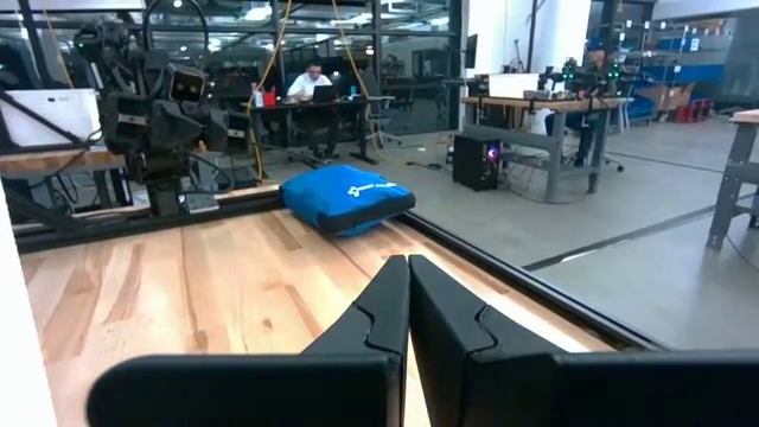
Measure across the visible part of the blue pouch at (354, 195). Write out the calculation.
Real span ≈ 18.3 cm
Edge pixels: (295, 214), (394, 183)
Apparent span = sqrt((394 - 295)^2 + (214 - 183)^2) = 104 px
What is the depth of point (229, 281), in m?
0.50
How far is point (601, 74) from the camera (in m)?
3.41
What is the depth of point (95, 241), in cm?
63.5
